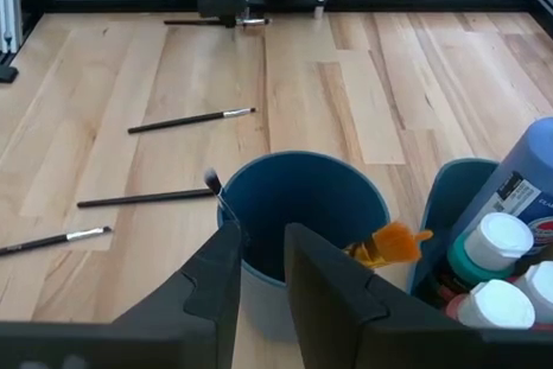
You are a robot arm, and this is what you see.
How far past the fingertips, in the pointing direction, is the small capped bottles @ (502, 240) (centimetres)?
8.9 cm in the pointing direction.
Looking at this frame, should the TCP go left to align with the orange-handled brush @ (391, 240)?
No
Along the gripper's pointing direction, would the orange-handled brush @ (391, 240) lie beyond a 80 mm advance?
No
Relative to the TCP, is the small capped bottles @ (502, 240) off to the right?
Yes
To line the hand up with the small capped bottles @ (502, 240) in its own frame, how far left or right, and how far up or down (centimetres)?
You'd move 13.5 cm right and 3.7 cm down.
